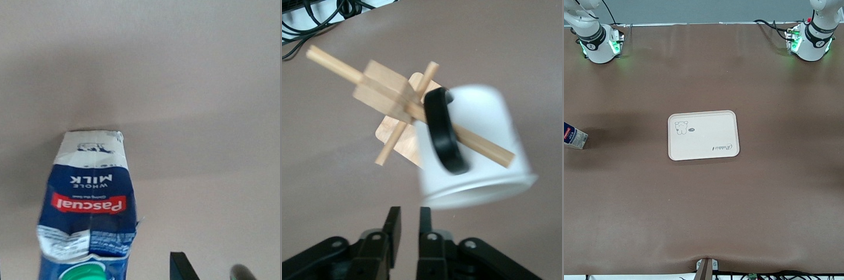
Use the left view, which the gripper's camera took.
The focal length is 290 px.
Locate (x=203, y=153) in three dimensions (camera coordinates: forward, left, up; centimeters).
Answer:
(38.7, -8.1, -1.8)

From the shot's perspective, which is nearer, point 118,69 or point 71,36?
point 71,36

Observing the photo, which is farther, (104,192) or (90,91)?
(90,91)

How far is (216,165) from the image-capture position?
396mm

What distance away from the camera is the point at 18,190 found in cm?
37.7

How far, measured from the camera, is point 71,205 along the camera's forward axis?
0.192m

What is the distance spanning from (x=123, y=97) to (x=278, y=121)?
0.196m

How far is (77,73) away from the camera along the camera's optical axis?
1.076 ft

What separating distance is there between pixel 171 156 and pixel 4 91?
8.77 inches

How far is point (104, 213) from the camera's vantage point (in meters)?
0.186

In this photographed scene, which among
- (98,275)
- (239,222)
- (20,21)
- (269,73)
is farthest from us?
(239,222)

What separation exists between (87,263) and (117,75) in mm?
221

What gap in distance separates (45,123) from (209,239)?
29.8 cm

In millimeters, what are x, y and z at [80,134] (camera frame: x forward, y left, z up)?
(331, 69, 7)

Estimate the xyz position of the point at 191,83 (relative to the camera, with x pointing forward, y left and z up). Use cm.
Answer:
(34.9, -5.9, 6.6)

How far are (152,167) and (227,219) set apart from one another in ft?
0.475

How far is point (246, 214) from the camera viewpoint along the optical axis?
1.426ft

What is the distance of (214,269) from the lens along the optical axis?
47.3 cm

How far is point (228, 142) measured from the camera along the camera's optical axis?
1.263ft

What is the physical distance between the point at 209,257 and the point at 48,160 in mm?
294

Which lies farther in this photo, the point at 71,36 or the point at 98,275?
the point at 71,36

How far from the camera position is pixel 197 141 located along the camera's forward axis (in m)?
0.379

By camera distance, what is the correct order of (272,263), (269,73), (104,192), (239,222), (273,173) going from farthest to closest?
(272,263)
(239,222)
(273,173)
(269,73)
(104,192)
